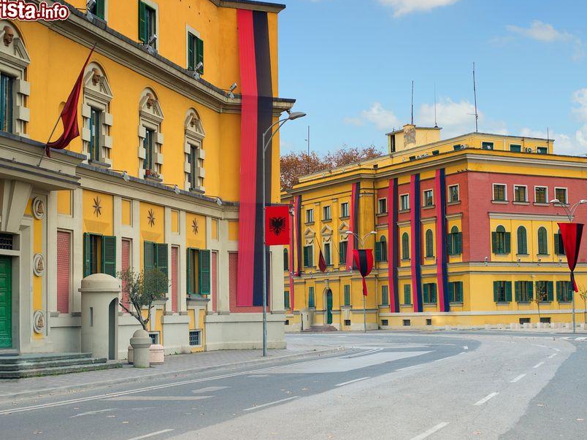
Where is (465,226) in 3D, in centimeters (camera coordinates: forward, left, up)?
(6933, -1331, -51)

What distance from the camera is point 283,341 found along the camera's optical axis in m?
37.7

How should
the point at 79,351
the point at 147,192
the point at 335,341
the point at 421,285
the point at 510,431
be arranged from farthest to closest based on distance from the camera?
the point at 421,285, the point at 335,341, the point at 147,192, the point at 79,351, the point at 510,431

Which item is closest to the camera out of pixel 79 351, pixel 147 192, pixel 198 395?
pixel 198 395

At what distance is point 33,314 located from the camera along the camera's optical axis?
969 inches

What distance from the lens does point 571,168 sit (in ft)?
239

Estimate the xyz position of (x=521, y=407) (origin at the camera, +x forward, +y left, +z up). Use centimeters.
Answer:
(1491, -380, -313)

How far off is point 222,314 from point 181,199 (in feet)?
17.9

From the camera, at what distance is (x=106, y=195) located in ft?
95.0

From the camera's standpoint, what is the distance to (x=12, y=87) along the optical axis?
2439 cm

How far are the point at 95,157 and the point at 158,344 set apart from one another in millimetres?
6384

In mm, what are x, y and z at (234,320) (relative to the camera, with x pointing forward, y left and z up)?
(36781, 2424, -4155)

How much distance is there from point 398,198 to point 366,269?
8.81 m

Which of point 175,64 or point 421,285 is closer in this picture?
point 175,64

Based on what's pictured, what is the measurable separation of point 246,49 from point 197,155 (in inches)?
223

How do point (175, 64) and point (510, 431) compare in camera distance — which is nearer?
point (510, 431)

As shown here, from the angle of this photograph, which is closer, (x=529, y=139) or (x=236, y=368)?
(x=236, y=368)

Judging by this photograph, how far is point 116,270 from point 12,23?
8802mm

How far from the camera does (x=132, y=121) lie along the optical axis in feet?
102

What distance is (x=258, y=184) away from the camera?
122 ft

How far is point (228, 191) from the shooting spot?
37.6 m

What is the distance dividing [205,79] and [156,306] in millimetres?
10461

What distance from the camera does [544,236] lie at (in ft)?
236
